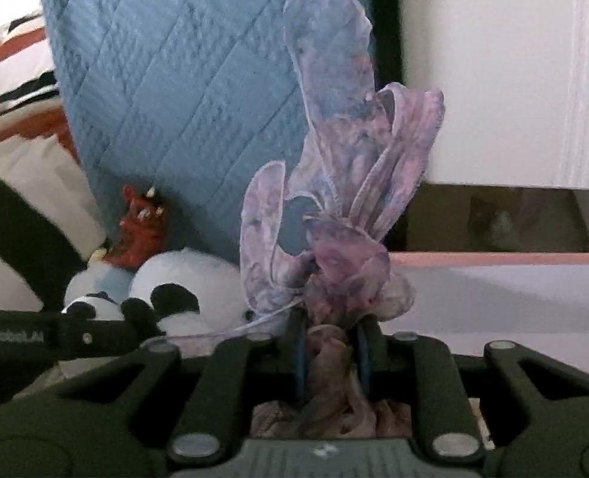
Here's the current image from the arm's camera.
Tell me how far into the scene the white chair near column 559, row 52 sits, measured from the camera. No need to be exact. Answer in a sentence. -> The photo places the white chair near column 559, row 52 at a depth of 25 cm.
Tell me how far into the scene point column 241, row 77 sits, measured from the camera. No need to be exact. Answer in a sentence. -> The photo places point column 241, row 77 at a depth of 33 cm.
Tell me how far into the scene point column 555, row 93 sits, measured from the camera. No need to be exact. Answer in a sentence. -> The photo places point column 555, row 93 at a depth of 27 cm.
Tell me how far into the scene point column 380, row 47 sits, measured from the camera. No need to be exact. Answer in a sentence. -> The photo places point column 380, row 47 at a depth of 28 cm.
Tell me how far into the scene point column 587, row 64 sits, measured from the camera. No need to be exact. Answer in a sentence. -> The photo places point column 587, row 64 at a depth of 25 cm.
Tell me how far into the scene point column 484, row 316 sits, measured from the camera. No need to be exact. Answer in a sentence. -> The photo places point column 484, row 316 at a depth of 39 cm.
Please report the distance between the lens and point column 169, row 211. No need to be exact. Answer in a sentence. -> From the viewpoint of this photo, point column 169, row 211 is 45 cm away.
